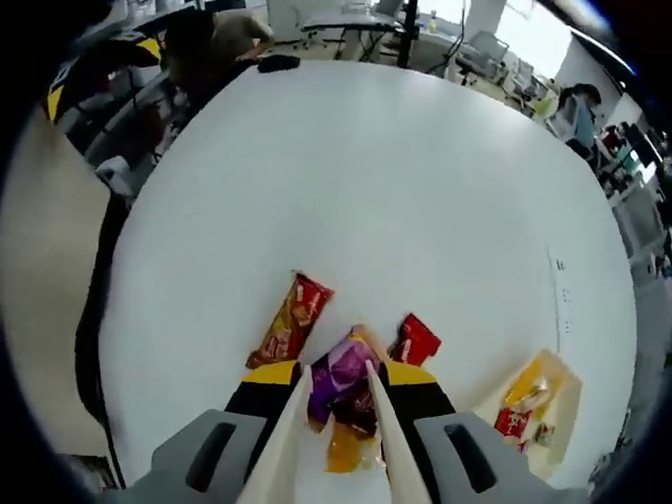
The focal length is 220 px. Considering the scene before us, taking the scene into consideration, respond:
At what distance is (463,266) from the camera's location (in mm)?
183

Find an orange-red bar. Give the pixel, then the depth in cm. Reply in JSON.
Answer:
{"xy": [289, 321], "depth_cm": 14.9}

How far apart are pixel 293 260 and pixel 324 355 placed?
0.263ft

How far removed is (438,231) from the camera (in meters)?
0.196

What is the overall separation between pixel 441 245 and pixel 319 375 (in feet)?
0.496

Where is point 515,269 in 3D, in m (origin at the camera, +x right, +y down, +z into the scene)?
(0.187, 0.011, 0.183)

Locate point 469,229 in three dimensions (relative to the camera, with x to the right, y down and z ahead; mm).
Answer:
(133, -31, 199)

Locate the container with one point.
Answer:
[536, 404]

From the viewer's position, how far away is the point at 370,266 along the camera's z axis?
18.1cm

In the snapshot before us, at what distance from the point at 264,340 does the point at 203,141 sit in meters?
0.292

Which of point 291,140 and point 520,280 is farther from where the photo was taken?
point 291,140

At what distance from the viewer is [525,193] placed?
0.228 metres

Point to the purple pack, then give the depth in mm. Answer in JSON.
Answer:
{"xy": [341, 373], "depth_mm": 131}

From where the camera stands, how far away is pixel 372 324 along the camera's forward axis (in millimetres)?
163

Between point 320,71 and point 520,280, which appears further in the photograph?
point 320,71

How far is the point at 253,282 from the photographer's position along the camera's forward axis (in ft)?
0.566

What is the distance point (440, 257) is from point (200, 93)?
3.522 ft

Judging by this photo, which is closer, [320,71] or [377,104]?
[377,104]

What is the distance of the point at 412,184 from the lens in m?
0.216

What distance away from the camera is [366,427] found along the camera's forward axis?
119 mm
